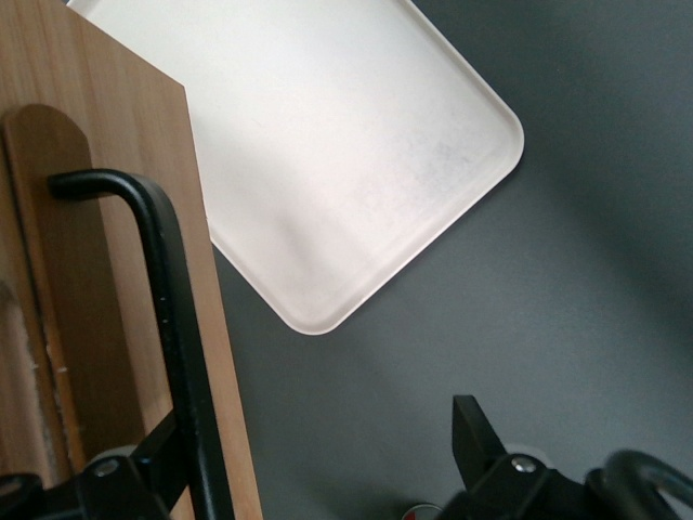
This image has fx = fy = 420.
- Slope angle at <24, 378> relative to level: 25°
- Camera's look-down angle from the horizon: 80°
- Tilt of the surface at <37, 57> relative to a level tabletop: 85°
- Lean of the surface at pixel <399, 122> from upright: 90°
